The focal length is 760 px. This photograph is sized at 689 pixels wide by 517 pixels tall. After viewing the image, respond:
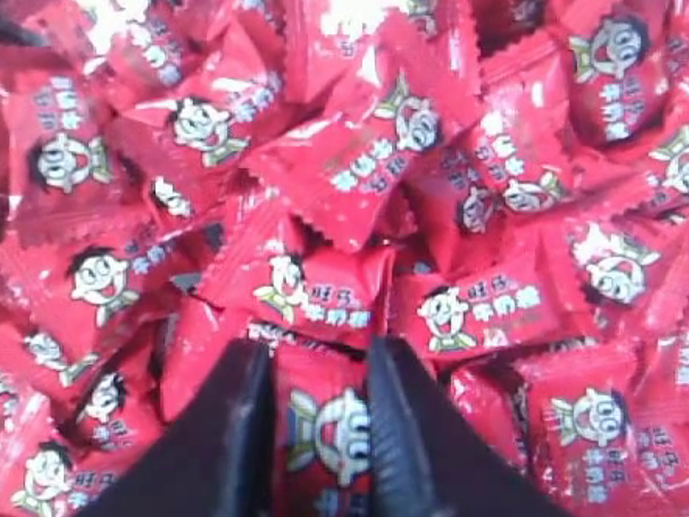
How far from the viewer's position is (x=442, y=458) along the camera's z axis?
85 mm

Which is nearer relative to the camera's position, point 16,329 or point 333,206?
point 333,206

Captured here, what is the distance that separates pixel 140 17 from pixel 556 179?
95 millimetres

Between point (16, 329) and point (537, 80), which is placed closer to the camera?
point (537, 80)

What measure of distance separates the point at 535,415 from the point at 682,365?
3.6cm

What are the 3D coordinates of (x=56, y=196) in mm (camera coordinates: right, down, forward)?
(-62, -13, 164)

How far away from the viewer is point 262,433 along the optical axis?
0.103 metres

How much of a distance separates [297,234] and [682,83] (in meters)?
0.091

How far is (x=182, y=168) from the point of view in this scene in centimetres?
16.6

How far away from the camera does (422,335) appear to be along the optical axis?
175 mm

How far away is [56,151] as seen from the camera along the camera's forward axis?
0.530ft

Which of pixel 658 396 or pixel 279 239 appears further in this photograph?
pixel 658 396

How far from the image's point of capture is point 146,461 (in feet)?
0.270

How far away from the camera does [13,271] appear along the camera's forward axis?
0.167 m

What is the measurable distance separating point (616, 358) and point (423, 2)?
0.301 feet

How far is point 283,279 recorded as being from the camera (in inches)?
6.52

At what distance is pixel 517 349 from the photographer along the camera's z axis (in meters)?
0.182

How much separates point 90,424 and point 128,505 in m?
0.120

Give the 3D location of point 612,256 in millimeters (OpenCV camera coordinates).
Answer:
(58, -1, 169)

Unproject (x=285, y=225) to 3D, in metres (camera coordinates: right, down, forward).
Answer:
(-0.013, -0.007, 0.166)

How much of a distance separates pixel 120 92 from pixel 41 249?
39mm
